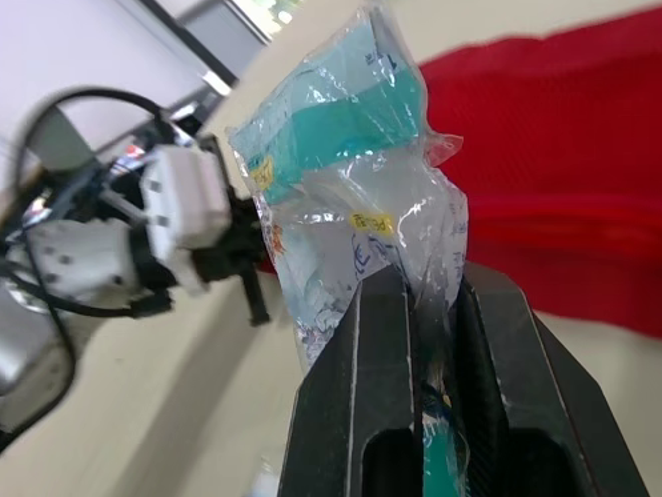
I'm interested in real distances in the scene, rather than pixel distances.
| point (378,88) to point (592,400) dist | 6.1 centimeters. |
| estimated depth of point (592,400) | 6.1 centimeters. |
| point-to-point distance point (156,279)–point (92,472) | 17.8 centimeters. |
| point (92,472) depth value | 38.3 centimeters. |
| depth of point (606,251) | 19.0 centimeters. |
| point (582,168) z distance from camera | 21.4 centimeters. |
